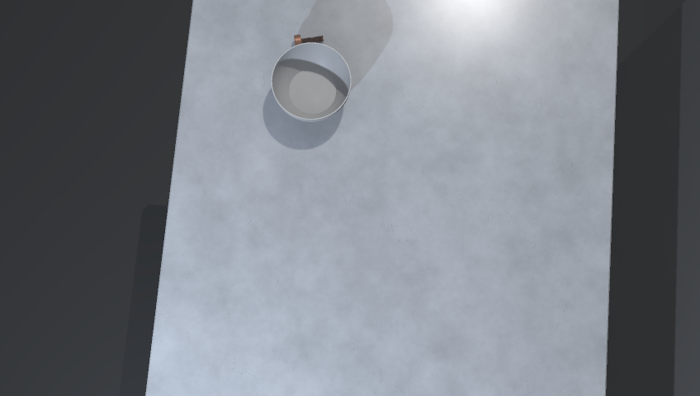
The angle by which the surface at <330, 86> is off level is 1°.
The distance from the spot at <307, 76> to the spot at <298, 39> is 49 millimetres.
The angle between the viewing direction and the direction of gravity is 9°.
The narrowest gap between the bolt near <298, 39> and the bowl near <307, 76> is 16 millimetres.
